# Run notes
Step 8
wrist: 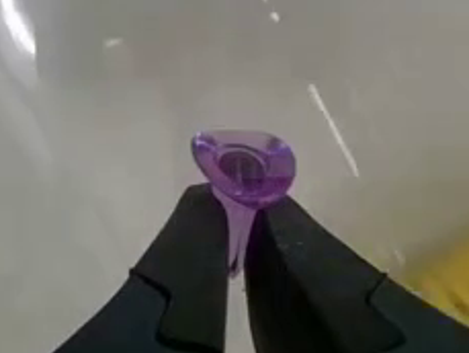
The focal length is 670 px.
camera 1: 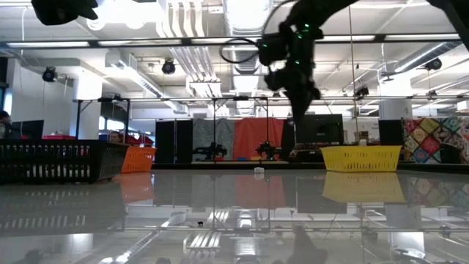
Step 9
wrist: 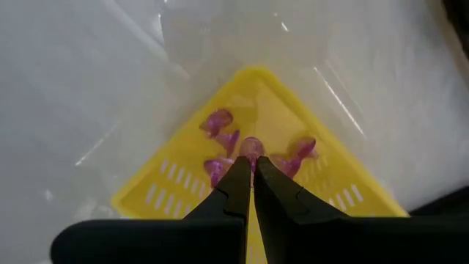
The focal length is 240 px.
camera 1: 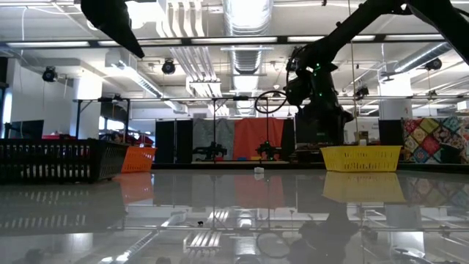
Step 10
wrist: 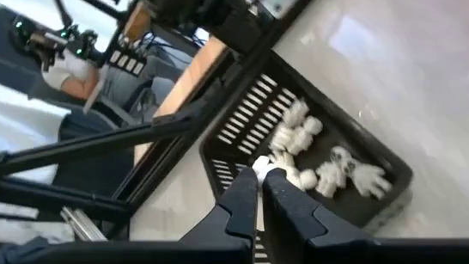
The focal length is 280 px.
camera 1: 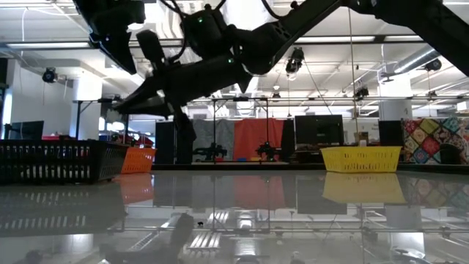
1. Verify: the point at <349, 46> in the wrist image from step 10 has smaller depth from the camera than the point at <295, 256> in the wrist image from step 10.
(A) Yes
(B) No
B
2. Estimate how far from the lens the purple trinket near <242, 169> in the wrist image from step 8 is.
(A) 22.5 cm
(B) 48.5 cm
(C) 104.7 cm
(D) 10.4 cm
D
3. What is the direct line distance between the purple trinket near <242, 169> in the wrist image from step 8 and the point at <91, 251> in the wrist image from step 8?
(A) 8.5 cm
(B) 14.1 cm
B
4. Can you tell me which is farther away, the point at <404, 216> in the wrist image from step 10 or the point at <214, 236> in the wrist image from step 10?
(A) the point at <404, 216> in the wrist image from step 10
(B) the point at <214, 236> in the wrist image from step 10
A
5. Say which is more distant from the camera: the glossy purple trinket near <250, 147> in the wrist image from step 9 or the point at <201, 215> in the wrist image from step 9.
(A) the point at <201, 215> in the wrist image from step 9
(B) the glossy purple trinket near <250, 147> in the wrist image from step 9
B
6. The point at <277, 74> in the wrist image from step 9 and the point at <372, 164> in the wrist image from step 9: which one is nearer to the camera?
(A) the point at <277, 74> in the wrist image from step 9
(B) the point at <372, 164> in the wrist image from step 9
A
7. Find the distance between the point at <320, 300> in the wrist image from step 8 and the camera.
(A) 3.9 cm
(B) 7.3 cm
B
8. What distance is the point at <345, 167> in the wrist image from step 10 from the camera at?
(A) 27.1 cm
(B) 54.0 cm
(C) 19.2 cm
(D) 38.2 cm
C
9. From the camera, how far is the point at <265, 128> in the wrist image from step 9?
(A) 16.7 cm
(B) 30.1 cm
A
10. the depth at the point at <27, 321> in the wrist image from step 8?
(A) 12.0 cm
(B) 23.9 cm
B
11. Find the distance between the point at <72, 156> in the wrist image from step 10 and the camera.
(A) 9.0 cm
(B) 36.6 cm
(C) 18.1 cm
B
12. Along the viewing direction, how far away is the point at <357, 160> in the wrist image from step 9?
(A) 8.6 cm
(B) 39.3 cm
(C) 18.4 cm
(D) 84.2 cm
C
